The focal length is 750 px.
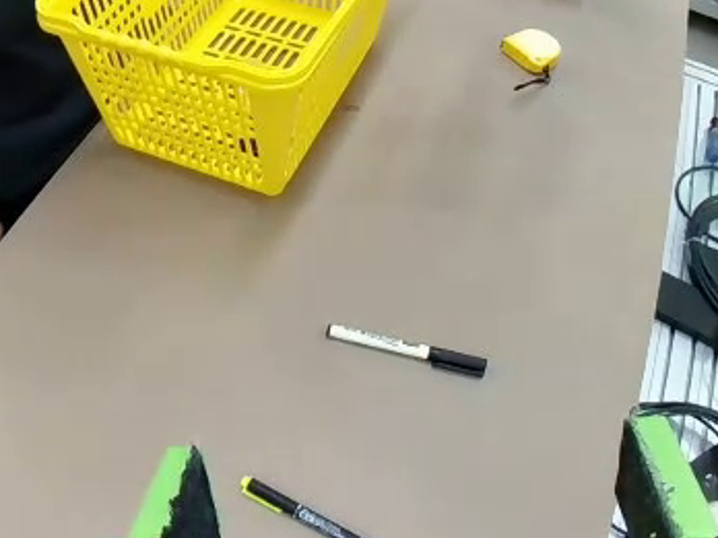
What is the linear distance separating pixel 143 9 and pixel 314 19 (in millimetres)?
224

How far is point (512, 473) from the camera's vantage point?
22.50 inches

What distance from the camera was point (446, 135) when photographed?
2.534 feet

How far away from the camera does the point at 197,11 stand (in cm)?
80.3

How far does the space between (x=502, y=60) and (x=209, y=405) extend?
526mm

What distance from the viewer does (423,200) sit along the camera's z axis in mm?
720

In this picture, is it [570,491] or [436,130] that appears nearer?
[570,491]

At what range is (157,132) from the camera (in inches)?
26.36

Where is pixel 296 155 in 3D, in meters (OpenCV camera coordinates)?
(-0.060, -0.107, 0.697)

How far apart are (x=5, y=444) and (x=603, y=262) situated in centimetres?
56.2

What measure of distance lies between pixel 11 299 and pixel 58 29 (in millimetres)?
245

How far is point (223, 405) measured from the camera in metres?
0.591

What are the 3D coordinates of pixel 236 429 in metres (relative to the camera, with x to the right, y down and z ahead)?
(-0.097, 0.128, 0.580)

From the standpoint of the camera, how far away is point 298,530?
0.537 m

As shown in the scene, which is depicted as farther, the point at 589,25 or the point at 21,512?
the point at 589,25

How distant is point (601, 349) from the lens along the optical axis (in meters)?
0.638

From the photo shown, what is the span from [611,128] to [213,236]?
453 millimetres

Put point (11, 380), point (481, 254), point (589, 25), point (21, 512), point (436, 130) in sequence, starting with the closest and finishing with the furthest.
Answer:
point (21, 512)
point (11, 380)
point (481, 254)
point (436, 130)
point (589, 25)

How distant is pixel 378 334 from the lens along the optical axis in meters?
0.637

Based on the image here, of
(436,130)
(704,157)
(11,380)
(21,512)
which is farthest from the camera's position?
(704,157)

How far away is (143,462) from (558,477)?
0.328m

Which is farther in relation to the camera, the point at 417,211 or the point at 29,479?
the point at 417,211

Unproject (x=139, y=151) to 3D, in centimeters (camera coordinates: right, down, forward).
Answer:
(-22.5, -11.8, 73.4)
